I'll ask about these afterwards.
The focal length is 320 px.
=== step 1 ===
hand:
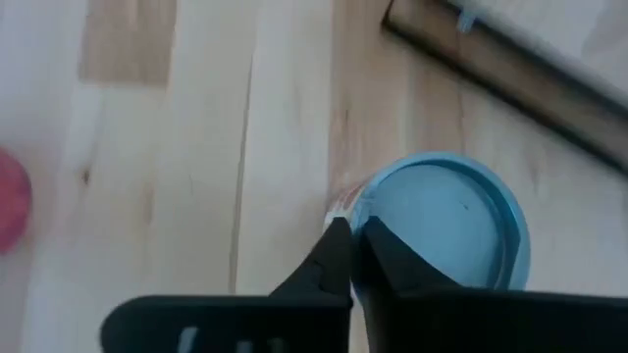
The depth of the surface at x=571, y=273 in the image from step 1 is 17.0 centimeters.
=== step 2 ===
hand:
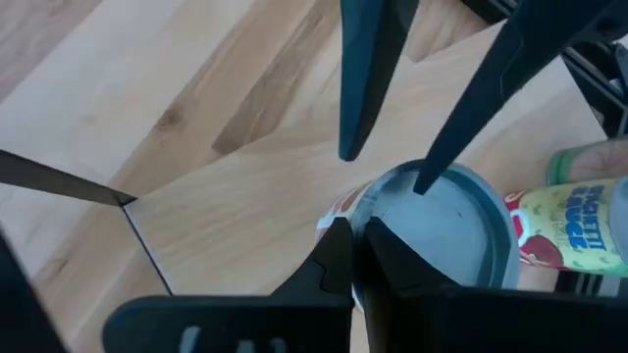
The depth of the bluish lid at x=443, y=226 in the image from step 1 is 10.6 centimeters.
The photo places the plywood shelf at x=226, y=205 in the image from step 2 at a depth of 19.8 centimeters.
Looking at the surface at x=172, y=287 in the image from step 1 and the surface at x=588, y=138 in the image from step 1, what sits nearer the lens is the surface at x=172, y=287 in the image from step 1.
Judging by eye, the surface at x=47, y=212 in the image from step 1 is 15.2 centimeters from the camera.
